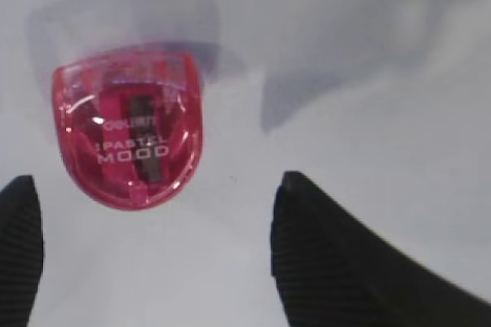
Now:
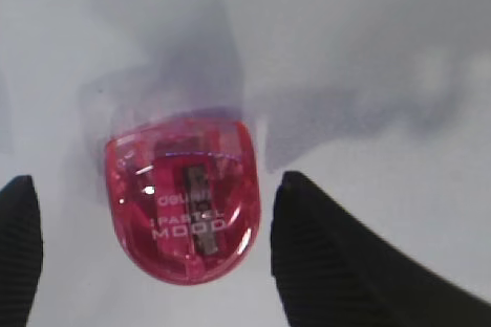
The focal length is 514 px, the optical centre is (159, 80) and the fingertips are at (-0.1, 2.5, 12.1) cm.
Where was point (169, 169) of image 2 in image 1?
[117, 97]
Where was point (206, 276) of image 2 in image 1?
[150, 201]
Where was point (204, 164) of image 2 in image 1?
[150, 92]
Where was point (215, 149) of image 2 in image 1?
[162, 78]
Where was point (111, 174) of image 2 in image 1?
[58, 102]
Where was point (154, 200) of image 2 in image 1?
[101, 126]
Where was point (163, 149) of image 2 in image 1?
[110, 77]
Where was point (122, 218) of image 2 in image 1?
[68, 145]
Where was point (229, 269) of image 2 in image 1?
[172, 195]
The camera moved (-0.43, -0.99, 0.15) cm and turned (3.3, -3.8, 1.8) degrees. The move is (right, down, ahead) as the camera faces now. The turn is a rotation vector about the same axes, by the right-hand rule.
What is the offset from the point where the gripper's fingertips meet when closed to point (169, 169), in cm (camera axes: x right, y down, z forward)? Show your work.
In image 1: (117, 97)
Lens distortion: small
Without the rotation = (117, 97) rotated by (-3.3, 3.8, -1.8) degrees = (152, 127)
Shift in y = 127 - 169 = -42 px
Pixels from centre = 127 - 80 = 47 px
Depth = (focal length * move down - pixels from centre * move ahead) / shift = (514 * (-0.99) - 47 * 0.15) / (-42) = (-508.86 - 7.05) / (-42) = -515.91 / (-42) = 12.3 cm
Right of the camera = (x - centre x) * depth / focal length = (169 - 159) * 12.3 / 514 = 0.2 cm
Down from the camera = (y - centre y) * depth / focal length = (169 - 80) * 12.3 / 514 = 2.1 cm
From the fingertips = (right, down, depth) - fingertips = (0.2, 2.1, 12.3) - (-0.1, 2.5, 12.1) = (0.3, -0.4, 0.2) cm
Would the fingertips close on that exact spot? yes
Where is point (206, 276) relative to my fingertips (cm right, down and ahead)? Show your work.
In image 1: (150, 201)
Lens distortion: small
Without the rotation = (150, 201) rotated by (-3.3, 3.8, -1.8) degrees = (189, 233)
Shift in y = 233 - 276 = -43 px
Pixels from centre = 233 - 80 = 153 px
Depth = (focal length * move down - pixels from centre * move ahead) / shift = (514 * (-0.99) - 153 * 0.15) / (-43) = (-508.86 - 22.95) / (-43) = -531.81 / (-43) = 12.4 cm
Right of the camera = (x - centre x) * depth / focal length = (206 - 159) * 12.4 / 514 = 1.1 cm
Down from the camera = (y - centre y) * depth / focal length = (276 - 80) * 12.4 / 514 = 4.7 cm
From the fingertips = (right, down, depth) - fingertips = (1.1, 4.7, 12.4) - (-0.1, 2.5, 12.1) = (1.2, 2.2, 0.3) cm
Would the fingertips close on that exact spot? no
